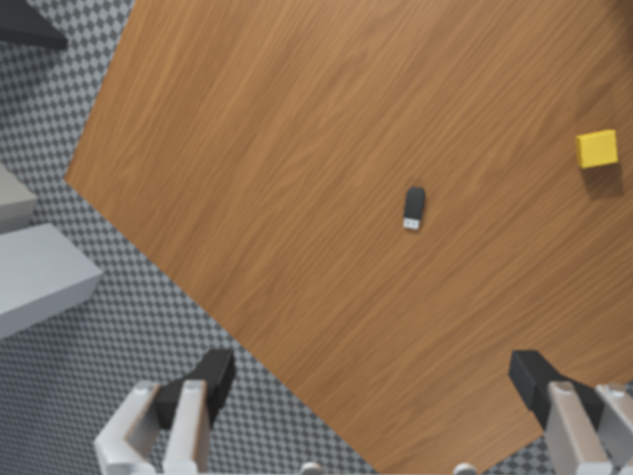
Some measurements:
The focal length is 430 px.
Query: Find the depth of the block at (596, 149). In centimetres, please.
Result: The block at (596, 149) sits about 34.2 cm away.
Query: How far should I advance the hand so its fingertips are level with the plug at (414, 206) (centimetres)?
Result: 28.4 cm.
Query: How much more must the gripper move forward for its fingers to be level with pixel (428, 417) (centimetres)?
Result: Roughly 26.7 cm.
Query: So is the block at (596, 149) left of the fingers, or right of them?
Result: Looks like right.
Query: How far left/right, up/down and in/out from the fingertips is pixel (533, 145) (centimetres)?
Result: 15.7 cm right, 4.1 cm up and 26.3 cm forward.
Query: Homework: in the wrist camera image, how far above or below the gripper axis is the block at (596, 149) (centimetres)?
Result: Move 4.3 cm up.
